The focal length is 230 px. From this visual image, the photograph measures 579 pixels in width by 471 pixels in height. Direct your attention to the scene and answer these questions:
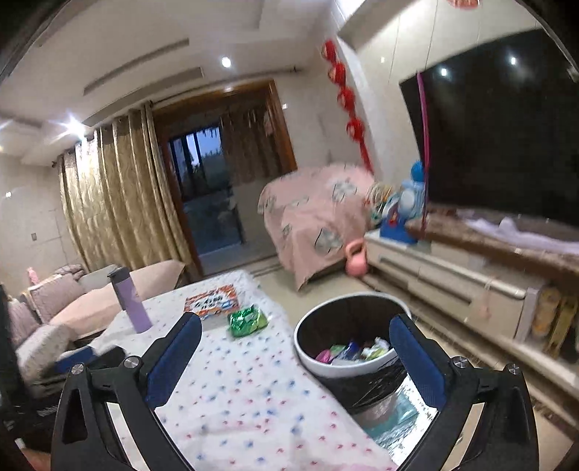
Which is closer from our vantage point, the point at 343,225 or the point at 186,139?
the point at 343,225

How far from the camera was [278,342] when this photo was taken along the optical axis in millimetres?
383

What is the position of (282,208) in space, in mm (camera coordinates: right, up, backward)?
(-58, 231, -1931)

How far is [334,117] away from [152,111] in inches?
82.47

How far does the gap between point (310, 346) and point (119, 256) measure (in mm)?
2634

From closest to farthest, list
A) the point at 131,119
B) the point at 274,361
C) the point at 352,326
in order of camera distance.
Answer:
the point at 274,361 < the point at 352,326 < the point at 131,119

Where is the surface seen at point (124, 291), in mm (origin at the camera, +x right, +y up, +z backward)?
(-461, -146, -490)

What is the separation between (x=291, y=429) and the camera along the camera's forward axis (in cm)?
20.1

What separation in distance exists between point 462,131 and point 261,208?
2.014 meters

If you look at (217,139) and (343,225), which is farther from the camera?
(217,139)

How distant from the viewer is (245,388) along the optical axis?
289mm

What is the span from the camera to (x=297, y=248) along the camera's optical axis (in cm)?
156.5

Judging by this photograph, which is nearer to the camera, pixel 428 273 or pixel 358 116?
pixel 428 273

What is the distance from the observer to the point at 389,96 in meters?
1.263

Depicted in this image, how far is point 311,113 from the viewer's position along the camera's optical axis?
94.16 inches

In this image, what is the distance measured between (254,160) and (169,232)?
200.5 centimetres

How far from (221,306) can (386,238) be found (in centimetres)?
108.1

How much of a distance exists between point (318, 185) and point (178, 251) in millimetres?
1620

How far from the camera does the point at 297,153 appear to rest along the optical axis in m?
2.442

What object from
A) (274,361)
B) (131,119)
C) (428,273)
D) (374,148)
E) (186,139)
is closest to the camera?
(274,361)

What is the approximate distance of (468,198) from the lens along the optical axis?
0.796 meters

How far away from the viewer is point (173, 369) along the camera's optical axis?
0.234ft

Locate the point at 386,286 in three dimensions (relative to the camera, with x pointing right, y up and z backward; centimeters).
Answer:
(63.3, -32.5, -134.6)
